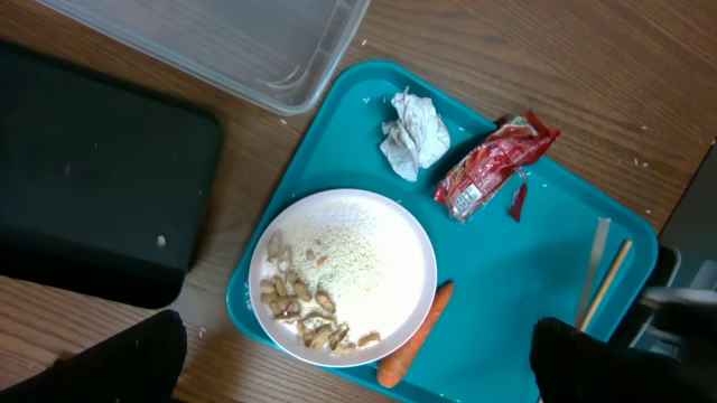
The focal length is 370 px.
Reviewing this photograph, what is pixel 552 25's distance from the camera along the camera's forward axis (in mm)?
366

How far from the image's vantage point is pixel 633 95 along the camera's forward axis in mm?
390

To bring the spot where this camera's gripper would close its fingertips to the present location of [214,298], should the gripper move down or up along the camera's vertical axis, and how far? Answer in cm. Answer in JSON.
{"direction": "down", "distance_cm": 6.3}

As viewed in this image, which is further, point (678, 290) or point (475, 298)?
point (475, 298)

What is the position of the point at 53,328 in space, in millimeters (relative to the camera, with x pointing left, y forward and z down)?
(299, 352, 123)

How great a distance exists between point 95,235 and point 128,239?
0.094 ft

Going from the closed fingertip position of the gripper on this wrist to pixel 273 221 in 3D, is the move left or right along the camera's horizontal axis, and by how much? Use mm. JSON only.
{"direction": "left", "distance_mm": 80}

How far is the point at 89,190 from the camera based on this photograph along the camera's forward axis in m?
0.33

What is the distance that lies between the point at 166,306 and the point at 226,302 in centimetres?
6.3

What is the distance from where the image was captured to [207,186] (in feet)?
1.13

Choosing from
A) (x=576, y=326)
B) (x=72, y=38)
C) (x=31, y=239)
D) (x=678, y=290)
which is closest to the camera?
(x=678, y=290)

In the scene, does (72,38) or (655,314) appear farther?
(72,38)

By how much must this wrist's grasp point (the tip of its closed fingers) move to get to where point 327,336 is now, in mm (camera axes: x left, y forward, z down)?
(32, 280, 105)

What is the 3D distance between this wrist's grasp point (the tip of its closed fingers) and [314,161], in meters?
0.27

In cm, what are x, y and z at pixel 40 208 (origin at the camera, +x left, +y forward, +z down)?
(29.1, 32.9, 0.6)

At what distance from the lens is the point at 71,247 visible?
33.9 centimetres

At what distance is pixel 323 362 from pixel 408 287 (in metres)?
0.12

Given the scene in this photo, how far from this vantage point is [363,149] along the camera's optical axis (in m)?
0.36

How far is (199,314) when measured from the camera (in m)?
0.37

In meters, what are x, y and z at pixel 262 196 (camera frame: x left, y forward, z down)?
(0.095, 0.356, -0.006)

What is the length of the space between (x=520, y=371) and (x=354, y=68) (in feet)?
1.27

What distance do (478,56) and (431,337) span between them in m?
0.30

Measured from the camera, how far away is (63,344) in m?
0.35

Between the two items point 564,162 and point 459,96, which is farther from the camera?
point 564,162

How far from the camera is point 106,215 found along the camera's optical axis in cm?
33.8

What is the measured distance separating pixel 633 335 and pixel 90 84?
0.61 metres

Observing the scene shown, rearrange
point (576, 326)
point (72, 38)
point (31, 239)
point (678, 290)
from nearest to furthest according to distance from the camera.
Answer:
point (678, 290) < point (72, 38) < point (31, 239) < point (576, 326)
